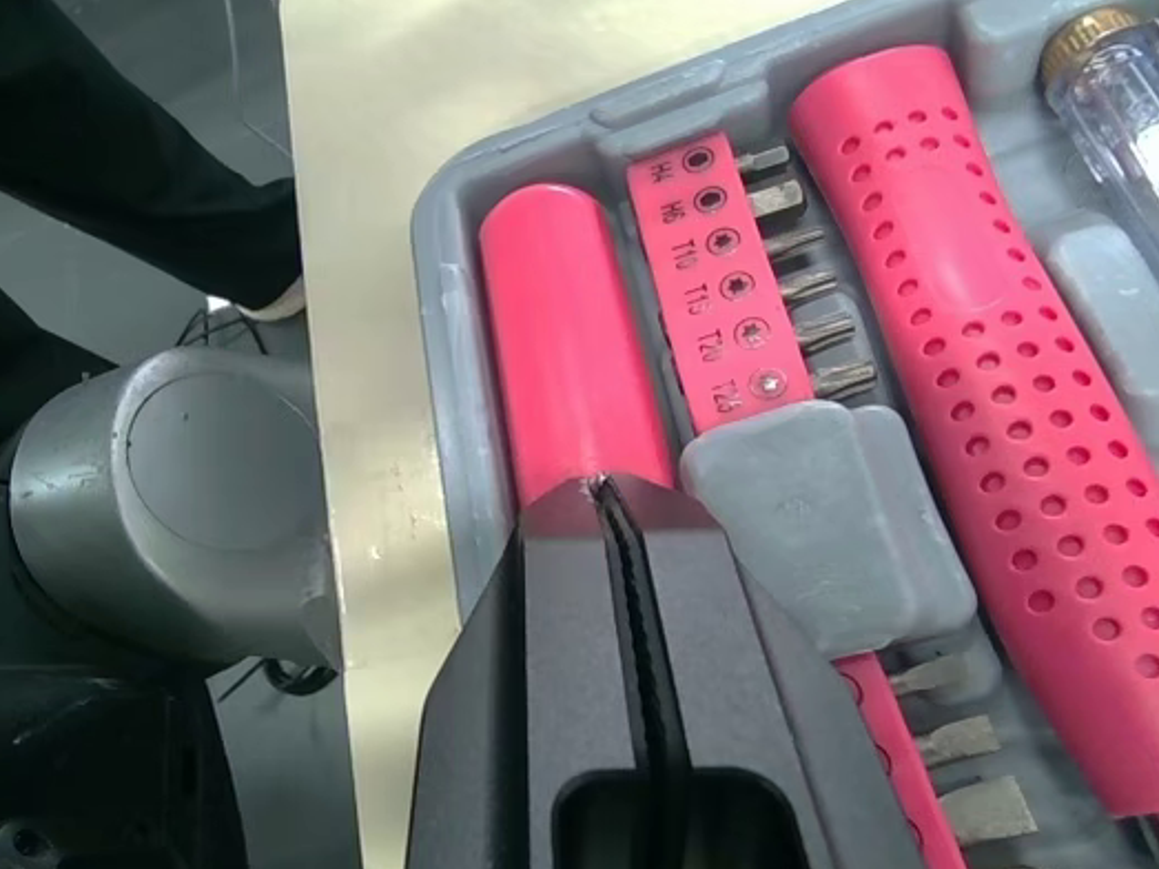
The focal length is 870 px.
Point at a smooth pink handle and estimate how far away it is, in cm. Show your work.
Position in the image: (1075, 544)
Opposite edges: (939, 477), (1113, 390)
Apparent size = sqrt((1113 - 939)^2 + (477 - 390)^2) = 195 px
Physical size: about 2.1 cm
Depth = focal length * physical size / apparent size = 870 * 2.1 / 195 = 9.4 cm
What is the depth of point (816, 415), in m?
0.107
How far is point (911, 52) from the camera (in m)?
0.121
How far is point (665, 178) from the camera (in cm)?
13.1
